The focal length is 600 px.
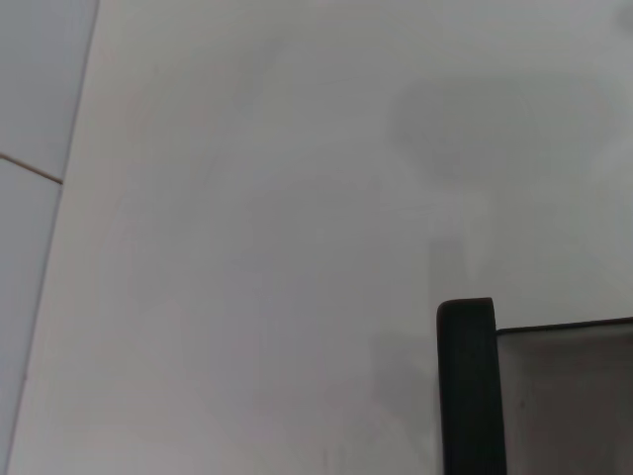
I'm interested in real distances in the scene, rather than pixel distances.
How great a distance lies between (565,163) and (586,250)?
0.05 m

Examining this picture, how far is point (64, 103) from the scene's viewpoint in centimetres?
47.5

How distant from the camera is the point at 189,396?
39.4 cm

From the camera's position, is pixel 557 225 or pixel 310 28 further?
pixel 310 28

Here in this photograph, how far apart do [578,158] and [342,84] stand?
0.535 ft

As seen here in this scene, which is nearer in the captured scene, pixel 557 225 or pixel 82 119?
pixel 557 225

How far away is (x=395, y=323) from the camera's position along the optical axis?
355 mm

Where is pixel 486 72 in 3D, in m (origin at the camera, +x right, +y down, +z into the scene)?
(0.112, -0.107, 0.387)

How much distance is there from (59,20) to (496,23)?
0.32m

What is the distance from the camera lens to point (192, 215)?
43.3 centimetres

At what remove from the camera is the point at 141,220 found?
0.45 m

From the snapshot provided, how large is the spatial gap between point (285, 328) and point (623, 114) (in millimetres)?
237

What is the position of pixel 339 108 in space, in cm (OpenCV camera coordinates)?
(2.1, -9.2, 41.9)

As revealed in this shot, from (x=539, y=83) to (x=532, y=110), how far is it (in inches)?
0.70

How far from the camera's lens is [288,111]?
42.8cm

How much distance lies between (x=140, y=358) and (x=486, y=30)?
0.32 meters

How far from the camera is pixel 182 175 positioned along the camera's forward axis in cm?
44.4

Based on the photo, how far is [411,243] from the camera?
0.38m

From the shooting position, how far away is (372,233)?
1.277 ft

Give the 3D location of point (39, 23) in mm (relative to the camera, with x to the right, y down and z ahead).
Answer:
(-201, -161, 452)

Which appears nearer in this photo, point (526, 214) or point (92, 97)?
point (526, 214)
